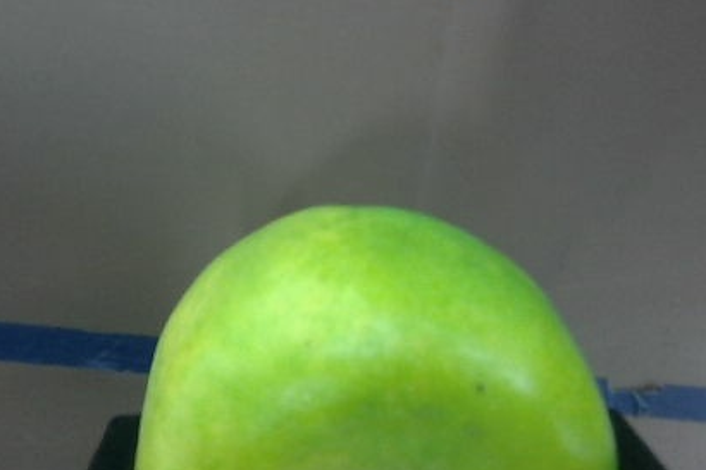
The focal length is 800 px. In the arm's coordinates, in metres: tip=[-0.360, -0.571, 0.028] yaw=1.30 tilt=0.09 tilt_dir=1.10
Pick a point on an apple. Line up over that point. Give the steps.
Apple: pixel (369, 391)
Going straight down, the gripper lands at: (361, 439)
Error right in the picture: about -0.001 m
Error up in the picture: about 0.020 m
Picture right, in the arm's axes = (cos(yaw), sin(yaw)) = (cos(1.30), sin(1.30)) = (0.267, 0.964)
Picture up, in the arm's axes = (-sin(yaw), cos(yaw)) = (-0.964, 0.267)
Move = error right * picture right + error up * picture up = -0.001 * (0.267, 0.964) + 0.020 * (-0.964, 0.267) = (-0.020, 0.004) m
Target = tip + move = (-0.360, -0.571) + (-0.020, 0.004) = (-0.380, -0.567) m
Distance to move = sqrt((-0.020)^2 + 0.004^2) = 0.02040 m
Lined up before moving (within 0.02 m)? 0.02040 >= 0.02, so no
